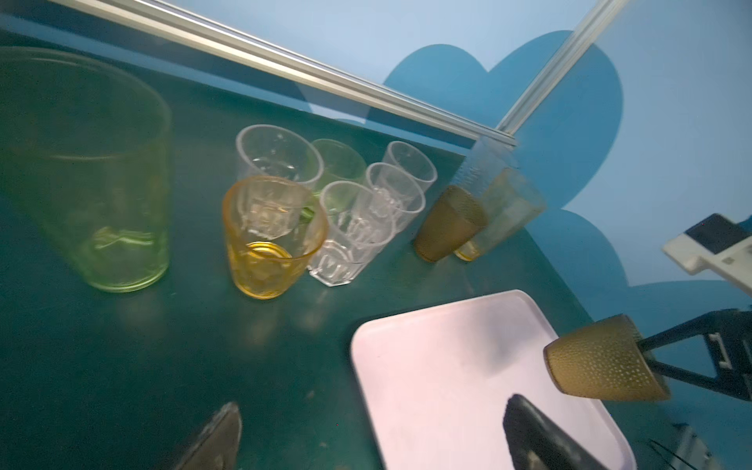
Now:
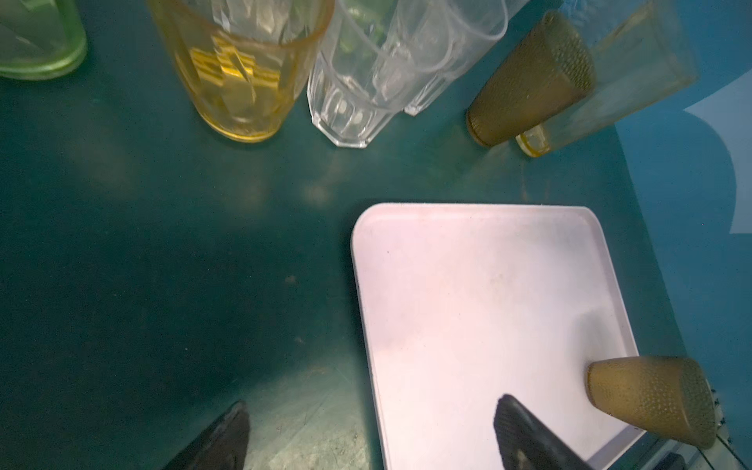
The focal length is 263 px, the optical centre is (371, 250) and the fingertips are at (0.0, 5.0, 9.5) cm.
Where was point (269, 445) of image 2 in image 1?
out of view
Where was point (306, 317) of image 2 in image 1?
[325, 421]
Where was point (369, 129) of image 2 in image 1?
[351, 273]
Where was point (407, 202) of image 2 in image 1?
[387, 316]
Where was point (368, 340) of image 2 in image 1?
[376, 432]
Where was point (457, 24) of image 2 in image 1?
[395, 210]
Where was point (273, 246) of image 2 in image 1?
[294, 370]
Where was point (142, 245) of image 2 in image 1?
[204, 388]
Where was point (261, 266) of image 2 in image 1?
[287, 388]
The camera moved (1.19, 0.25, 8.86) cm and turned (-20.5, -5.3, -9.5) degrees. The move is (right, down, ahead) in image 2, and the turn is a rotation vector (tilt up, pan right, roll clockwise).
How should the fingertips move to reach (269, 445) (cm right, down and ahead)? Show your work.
Same point in image 1: out of view, so can't triangulate
Depth ≈ 15.6 cm
Right of the camera ≈ -6.0 cm
Down from the camera ≈ 10.8 cm
From the fingertips = (right, down, depth) − fingertips = (-6.0, 10.8, 15.6) − (0.0, 5.0, 9.5) = (-6.0, 5.8, 6.1) cm
Would the fingertips close on that exact spot? no
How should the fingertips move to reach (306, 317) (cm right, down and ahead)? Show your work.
Same point in image 1: (325, 421)
Lens distortion: small
Corrected for the turn = (325, 421) rotated by (20.5, 5.3, 9.5) degrees = (338, 301)
Parallax in x = 338 − 306 = 32 px
Pixels from centre = 338 − 371 = -33 px
Depth = (focal length × move right − pixels from centre × move ahead) ÷ parallax = (263 × 1.19 − (-33) × 8.86) ÷ 32 = (312.97 − (-292.38)) ÷ 32 = 605.35 ÷ 32 = 18.9 cm
Right of the camera ≈ -4.7 cm
Down from the camera ≈ 4.5 cm
From the fingertips = (right, down, depth) − fingertips = (-4.7, 4.5, 18.9) − (0.0, 5.0, 9.5) = (-4.7, -0.5, 9.4) cm
Would the fingertips close on that exact spot? no
